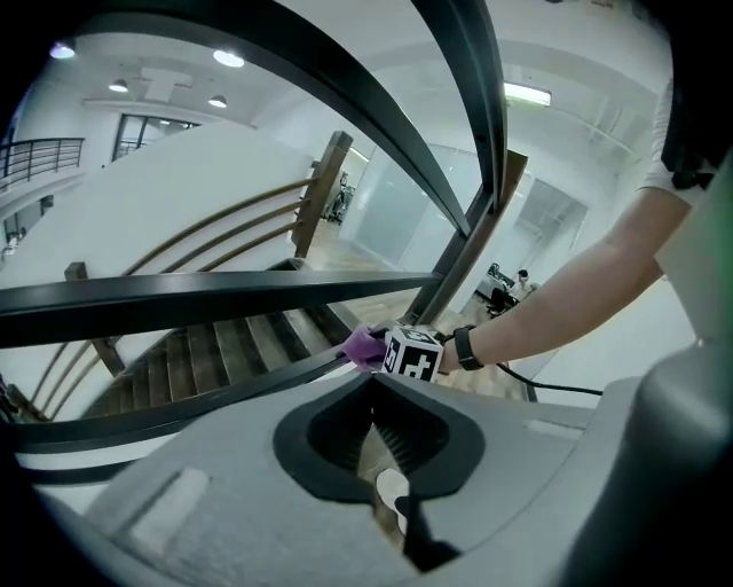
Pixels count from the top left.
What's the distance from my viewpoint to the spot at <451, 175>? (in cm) ~228.3 centimeters
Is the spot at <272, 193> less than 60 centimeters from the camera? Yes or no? no
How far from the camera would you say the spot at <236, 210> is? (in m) ~1.061 meters
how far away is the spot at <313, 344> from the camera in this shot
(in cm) ~102.5 centimeters
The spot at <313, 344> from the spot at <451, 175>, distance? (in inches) ~117.0 inches
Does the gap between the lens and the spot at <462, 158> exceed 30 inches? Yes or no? yes
